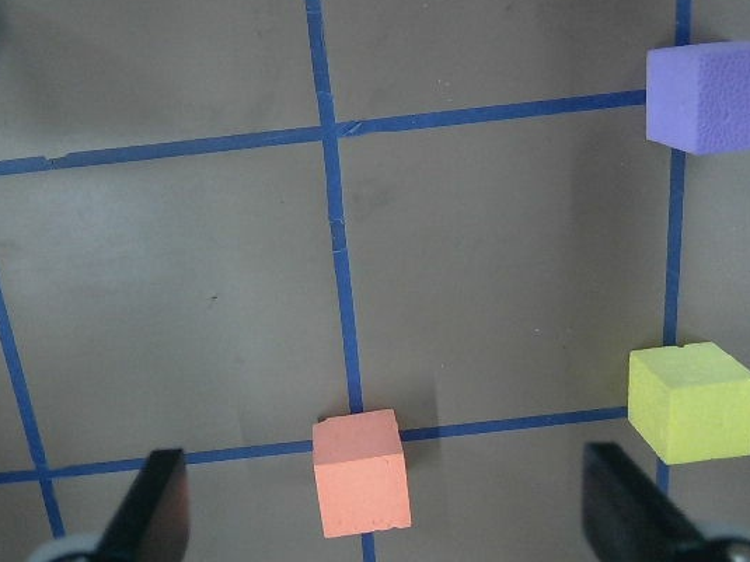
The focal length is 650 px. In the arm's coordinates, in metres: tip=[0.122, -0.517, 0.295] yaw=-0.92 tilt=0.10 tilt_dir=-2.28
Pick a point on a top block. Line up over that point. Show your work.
Top block: at (711, 91)
Spot straight below the gripper: (340, 220)
Error right in the image ≈ 0.210 m
Error up in the image ≈ 0.083 m
Image right, in the arm's axes = (cos(yaw), sin(yaw)) = (cos(-0.92), sin(-0.92)) = (0.606, -0.796)
Image up, in the arm's axes = (-sin(yaw), cos(yaw)) = (0.796, 0.606)
Move = error right · image right + error up · image up = 0.210 · (0.606, -0.796) + 0.083 · (0.796, 0.606) = (0.193, -0.117) m
New position = tip + move = (0.122, -0.517) + (0.193, -0.117) = (0.315, -0.634) m
Distance to move = √(0.193² + (-0.117)²) = 0.226 m
Lined up already (within 0.02 m)? 0.226 ≥ 0.02, so no
